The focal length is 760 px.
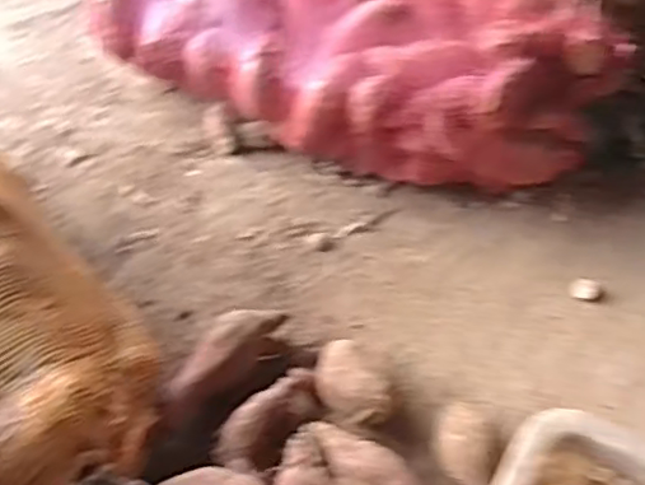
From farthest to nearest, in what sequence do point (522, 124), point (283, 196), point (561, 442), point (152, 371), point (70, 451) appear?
point (283, 196)
point (522, 124)
point (152, 371)
point (70, 451)
point (561, 442)

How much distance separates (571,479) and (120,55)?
2.705 feet

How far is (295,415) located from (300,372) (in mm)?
46

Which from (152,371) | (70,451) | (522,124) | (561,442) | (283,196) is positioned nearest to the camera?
(561,442)

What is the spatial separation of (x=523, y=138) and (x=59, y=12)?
78.8cm

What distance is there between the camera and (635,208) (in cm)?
100.1

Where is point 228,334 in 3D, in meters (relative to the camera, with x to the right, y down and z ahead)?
(-0.102, 0.099, 0.817)

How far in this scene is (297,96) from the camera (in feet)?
3.108

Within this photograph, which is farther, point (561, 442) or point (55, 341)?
point (55, 341)

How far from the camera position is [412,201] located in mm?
1003

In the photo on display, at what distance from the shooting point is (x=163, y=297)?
91.7cm

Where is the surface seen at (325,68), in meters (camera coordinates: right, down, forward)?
(0.003, -0.213, 0.922)

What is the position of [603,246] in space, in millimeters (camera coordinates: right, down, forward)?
(354, 5, 953)

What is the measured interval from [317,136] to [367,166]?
7.4cm

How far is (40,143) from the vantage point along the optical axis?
1.067m

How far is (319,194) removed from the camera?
1.013 metres

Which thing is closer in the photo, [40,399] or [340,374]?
[40,399]

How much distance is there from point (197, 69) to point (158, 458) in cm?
51.2

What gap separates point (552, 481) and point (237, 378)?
380 mm

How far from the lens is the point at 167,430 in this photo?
2.577 feet

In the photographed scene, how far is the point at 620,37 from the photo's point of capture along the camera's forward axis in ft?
3.009

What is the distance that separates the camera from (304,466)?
70.7 cm
